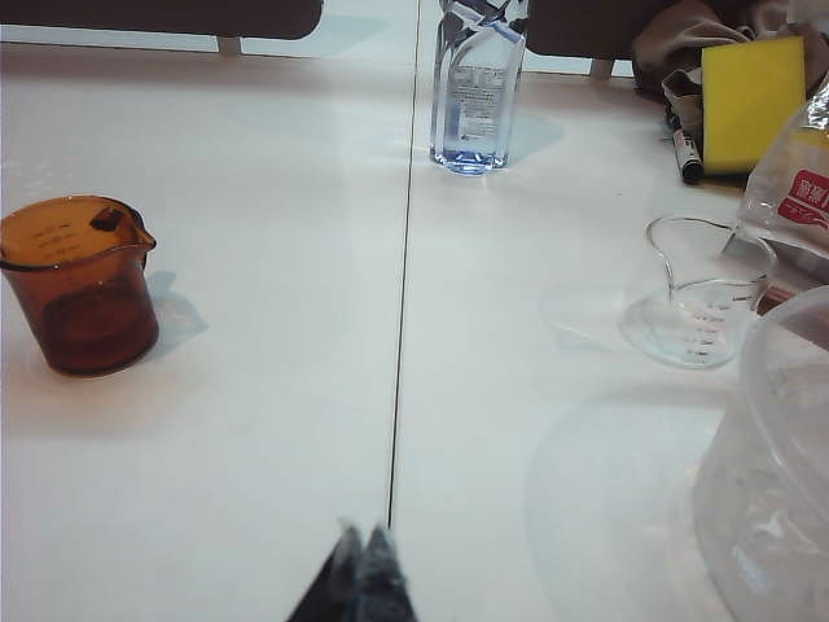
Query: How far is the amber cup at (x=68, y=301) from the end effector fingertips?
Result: Around 20.4 centimetres.
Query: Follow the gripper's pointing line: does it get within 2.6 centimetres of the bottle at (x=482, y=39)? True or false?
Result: False.
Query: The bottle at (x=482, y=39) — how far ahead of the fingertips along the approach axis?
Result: Around 36.3 centimetres.
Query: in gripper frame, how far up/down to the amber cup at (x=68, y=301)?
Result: Down by 4.2 centimetres.
